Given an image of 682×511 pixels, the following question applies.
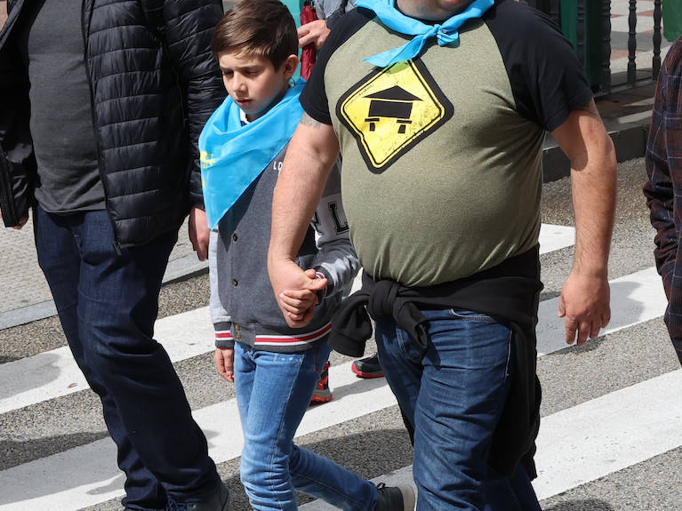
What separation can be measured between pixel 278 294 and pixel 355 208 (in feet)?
1.18

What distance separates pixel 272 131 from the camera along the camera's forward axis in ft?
13.7

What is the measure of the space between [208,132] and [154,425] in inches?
34.7

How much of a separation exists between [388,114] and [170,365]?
55.9 inches

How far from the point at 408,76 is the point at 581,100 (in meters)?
0.39

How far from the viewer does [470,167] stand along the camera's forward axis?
350 cm

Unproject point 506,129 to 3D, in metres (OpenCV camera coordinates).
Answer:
(0.37, -0.28, 3.50)

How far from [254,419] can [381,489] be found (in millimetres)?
506

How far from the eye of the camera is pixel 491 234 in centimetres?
354

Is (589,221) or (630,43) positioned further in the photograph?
(630,43)

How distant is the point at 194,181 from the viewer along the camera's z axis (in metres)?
4.59

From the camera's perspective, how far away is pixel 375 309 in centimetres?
366

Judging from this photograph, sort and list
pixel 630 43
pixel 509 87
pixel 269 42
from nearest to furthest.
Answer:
1. pixel 509 87
2. pixel 269 42
3. pixel 630 43

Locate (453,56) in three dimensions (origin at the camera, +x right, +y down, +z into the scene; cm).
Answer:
(25, -44, 351)

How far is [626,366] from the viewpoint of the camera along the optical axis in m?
6.19

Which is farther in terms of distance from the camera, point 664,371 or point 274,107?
point 664,371

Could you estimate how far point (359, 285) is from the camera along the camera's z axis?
758 cm

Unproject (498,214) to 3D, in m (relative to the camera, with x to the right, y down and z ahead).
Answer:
(0.35, -0.09, 3.53)

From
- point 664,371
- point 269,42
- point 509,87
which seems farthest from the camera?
point 664,371

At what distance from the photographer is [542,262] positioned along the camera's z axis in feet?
24.7

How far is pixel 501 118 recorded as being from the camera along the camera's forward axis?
137 inches

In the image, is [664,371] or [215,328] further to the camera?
[664,371]

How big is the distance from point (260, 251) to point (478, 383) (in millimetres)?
856
